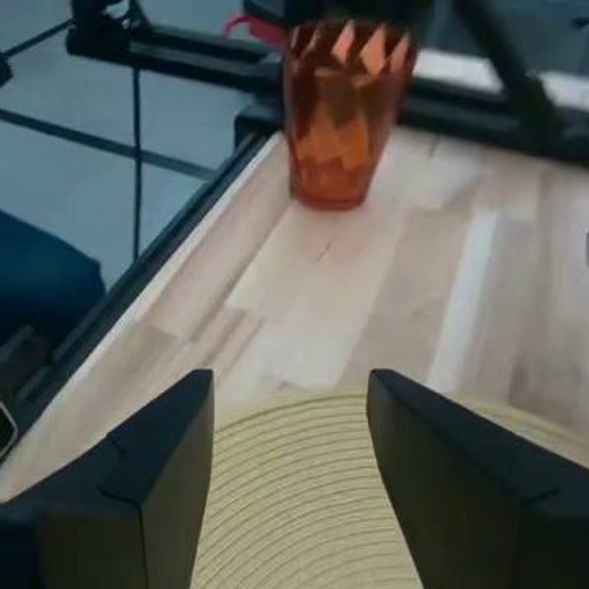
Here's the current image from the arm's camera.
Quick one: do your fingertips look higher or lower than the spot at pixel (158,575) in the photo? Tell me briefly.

In the photo, the fingertips appear higher than the spot at pixel (158,575).

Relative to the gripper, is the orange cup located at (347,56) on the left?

No

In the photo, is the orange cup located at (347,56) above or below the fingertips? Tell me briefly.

In the photo, the orange cup located at (347,56) is above the fingertips.

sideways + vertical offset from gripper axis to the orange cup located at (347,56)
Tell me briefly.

Move 6.3 cm right and 8.4 cm up.

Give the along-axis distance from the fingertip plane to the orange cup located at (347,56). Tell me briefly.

Approximately 30.7 cm.

